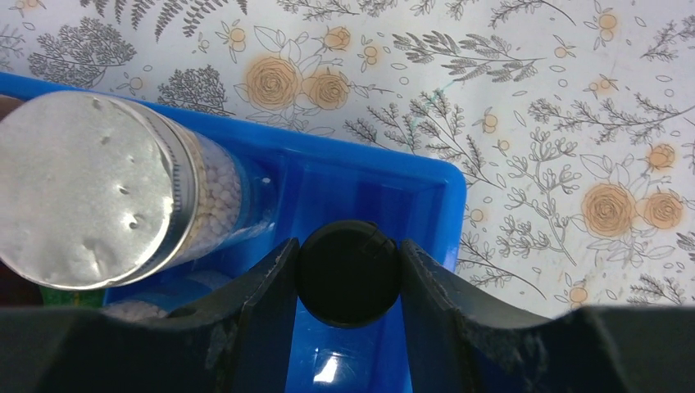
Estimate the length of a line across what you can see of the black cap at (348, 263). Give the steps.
Physical size ≈ 4.0 cm
Endpoints: (348, 220), (348, 327)
Size in pixels = 327 - 220 = 107 px
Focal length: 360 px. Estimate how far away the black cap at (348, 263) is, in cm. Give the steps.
Distance = focal length × physical size / size in pixels = 360 × 4.0 / 107 = 13.5 cm
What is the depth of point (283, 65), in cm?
25.7
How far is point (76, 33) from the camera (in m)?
0.256
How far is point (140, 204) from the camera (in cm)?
9.8
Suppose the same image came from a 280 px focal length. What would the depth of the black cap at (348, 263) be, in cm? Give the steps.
Distance = focal length × physical size / size in pixels = 280 × 4.0 / 107 = 10.5 cm
